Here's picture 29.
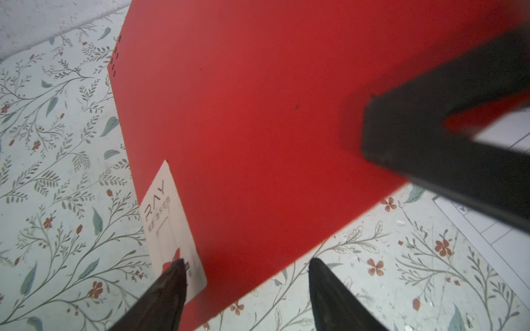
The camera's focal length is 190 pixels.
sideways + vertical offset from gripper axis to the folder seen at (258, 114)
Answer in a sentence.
To point right at the folder seen at (258, 114), I need to shift 5 millimeters right and 69 millimeters up.

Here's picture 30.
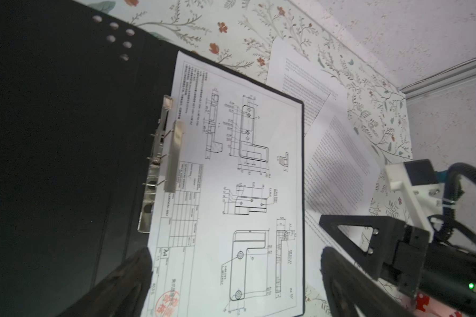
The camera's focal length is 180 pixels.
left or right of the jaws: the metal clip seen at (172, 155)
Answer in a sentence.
The lateral correction needed for the metal clip seen at (172, 155) is to the left.

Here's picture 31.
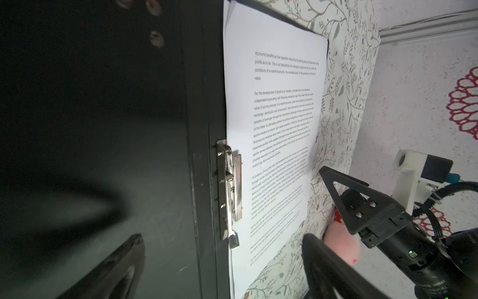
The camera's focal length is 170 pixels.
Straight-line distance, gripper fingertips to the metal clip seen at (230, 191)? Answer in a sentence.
The metal clip seen at (230, 191) sits 70 millimeters from the gripper's fingertips.

